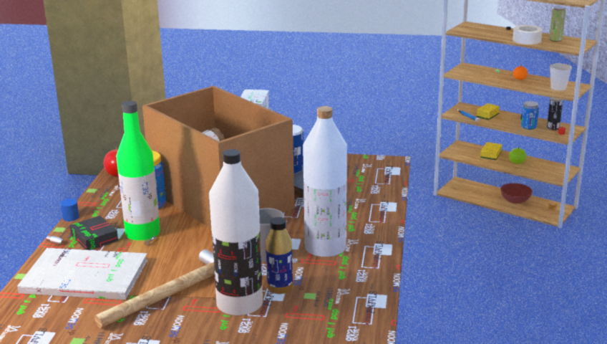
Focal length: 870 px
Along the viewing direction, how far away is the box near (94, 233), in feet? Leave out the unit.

6.1

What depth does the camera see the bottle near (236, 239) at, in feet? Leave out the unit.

5.1

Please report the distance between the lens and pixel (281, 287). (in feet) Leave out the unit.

5.5

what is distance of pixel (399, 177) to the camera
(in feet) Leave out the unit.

7.1

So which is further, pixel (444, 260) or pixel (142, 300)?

pixel (444, 260)

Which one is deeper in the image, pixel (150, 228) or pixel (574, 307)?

pixel (574, 307)

